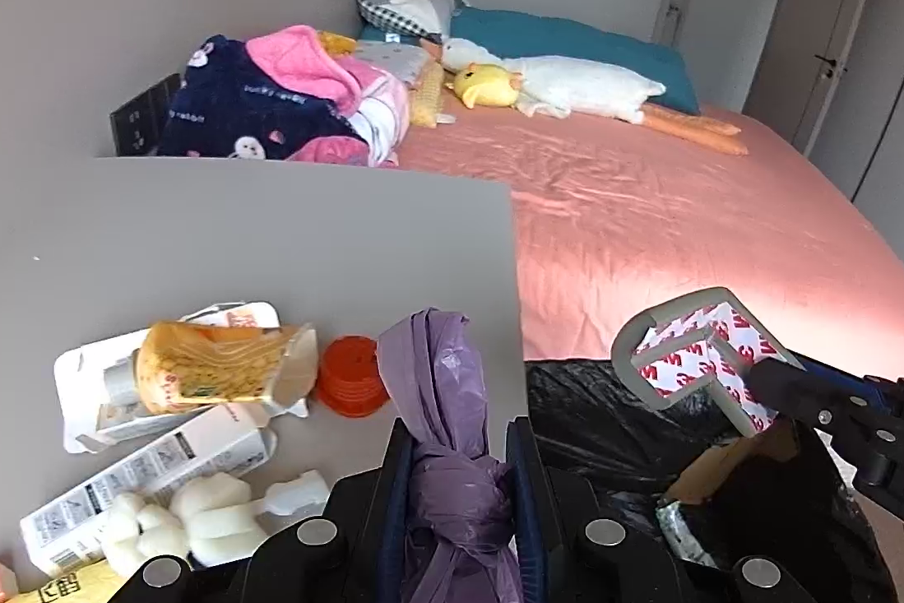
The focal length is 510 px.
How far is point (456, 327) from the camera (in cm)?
12.9
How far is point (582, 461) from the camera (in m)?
0.512
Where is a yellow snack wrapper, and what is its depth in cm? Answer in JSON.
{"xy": [216, 362], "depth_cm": 23.2}
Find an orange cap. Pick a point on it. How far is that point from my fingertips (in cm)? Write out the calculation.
Where the fingertips would meet: at (464, 456), depth ≈ 13.1 cm
Orange cap: at (352, 374), depth ≈ 25.8 cm
Forward = object depth − fingertip depth = 25.8 − 13.1 = 12.7 cm
Right of the fingertips ≈ -5.8 cm
Down from the fingertips ≈ -0.9 cm
Straight-line distance = √(forward² + right² + down²) = √(12.7² + (-5.8)² + (-0.9)²) = 14.0 cm
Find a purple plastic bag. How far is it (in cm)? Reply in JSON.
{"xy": [463, 590], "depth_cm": 11.2}
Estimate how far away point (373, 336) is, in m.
0.323
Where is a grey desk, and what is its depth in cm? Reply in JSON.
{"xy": [216, 243], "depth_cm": 37.2}
